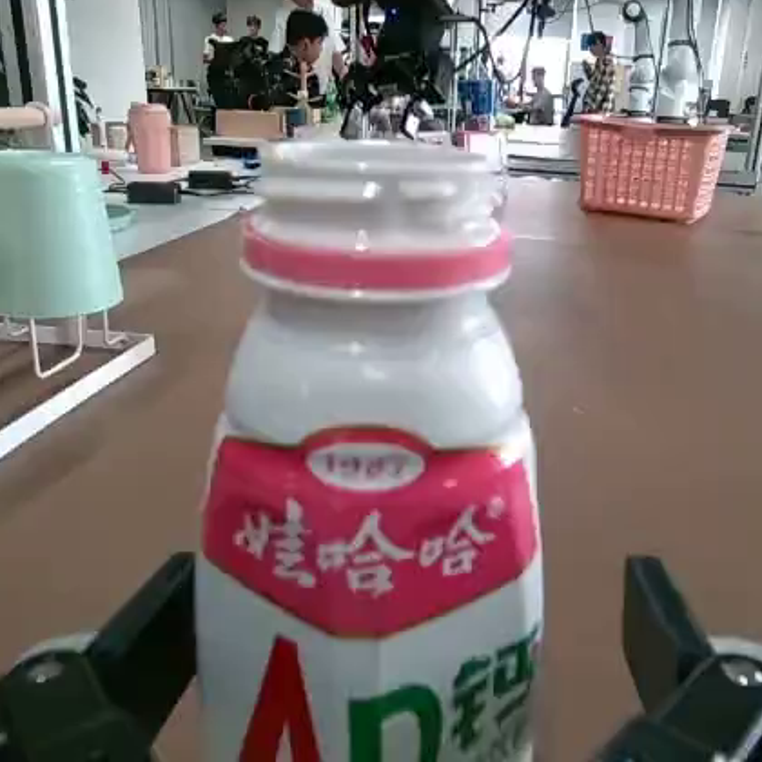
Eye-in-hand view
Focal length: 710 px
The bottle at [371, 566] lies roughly 7 cm from the fingertips.
